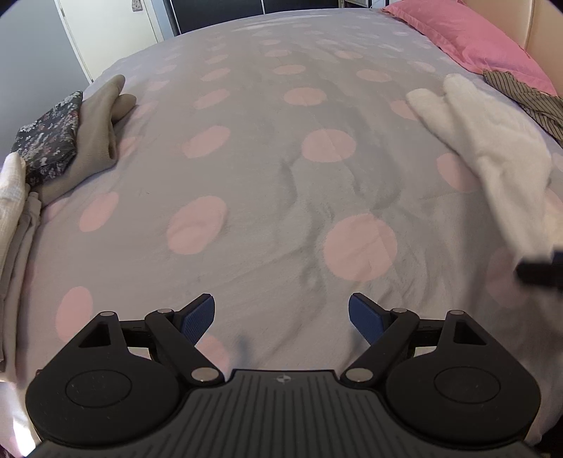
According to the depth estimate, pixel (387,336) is 0.08 m from the camera.
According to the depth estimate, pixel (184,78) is 0.56 m from the camera.
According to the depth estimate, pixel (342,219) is 0.27 m from the camera.
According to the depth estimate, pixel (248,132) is 0.37 m from the camera.
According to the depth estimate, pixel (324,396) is 0.05 m from the camera.
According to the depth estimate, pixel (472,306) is 0.20 m from the camera.
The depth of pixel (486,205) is 0.26 m.
